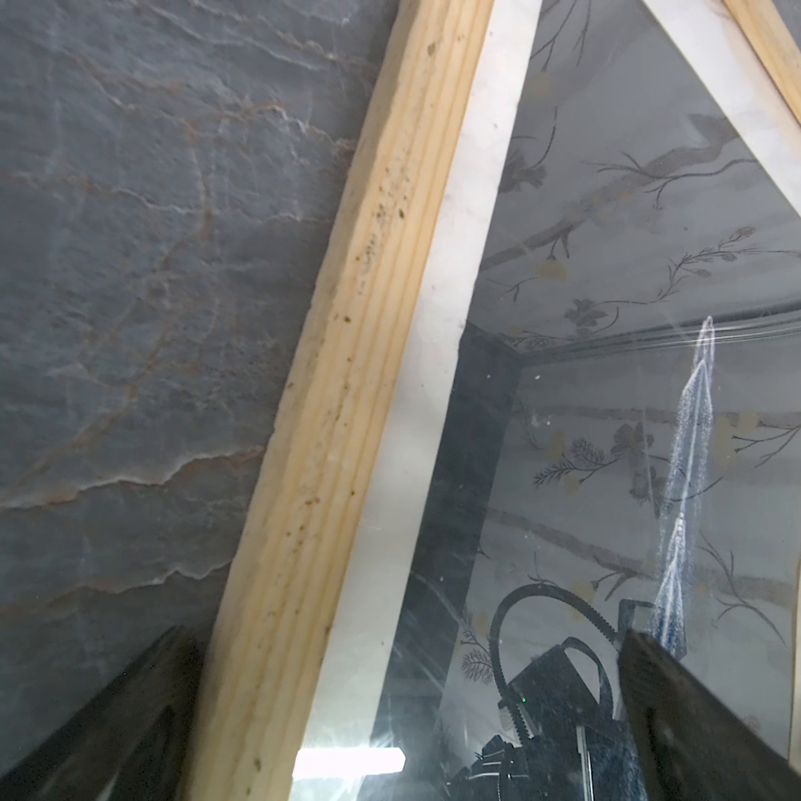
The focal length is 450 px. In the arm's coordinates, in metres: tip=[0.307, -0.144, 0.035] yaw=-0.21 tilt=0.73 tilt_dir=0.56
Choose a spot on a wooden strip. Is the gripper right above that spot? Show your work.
Wooden strip: at (336, 429)
Going straight down, the gripper lands at: (366, 616)
Error right in the image ≈ -0.014 m
Error up in the image ≈ 0.044 m
Image right, in the arm's axes = (cos(yaw), sin(yaw)) = (cos(-0.21), sin(-0.21)) = (0.978, -0.208)
Image up, in the arm's axes = (-sin(yaw), cos(yaw)) = (0.208, 0.978)
Move = error right × image right + error up × image up = -0.014 × (0.978, -0.208) + 0.044 × (0.208, 0.978) = (-0.005, 0.046) m
Target = tip + move = (0.307, -0.144) + (-0.005, 0.046) = (0.302, -0.098) m
Length of the move = √((-0.005)² + 0.046²) = 0.046 m
Lined up (within 0.02 m)? 0.046 ≥ 0.02, so no
